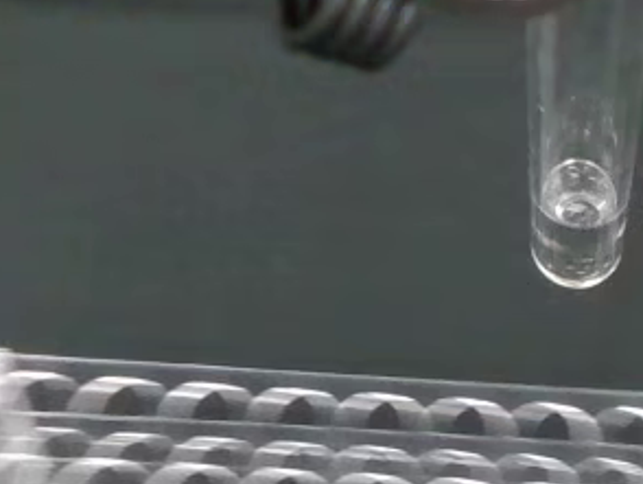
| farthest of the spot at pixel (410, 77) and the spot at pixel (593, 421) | the spot at pixel (410, 77) |
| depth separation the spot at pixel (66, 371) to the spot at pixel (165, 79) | 0.075m |
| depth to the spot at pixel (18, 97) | 0.524m |
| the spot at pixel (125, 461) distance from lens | 0.435m |
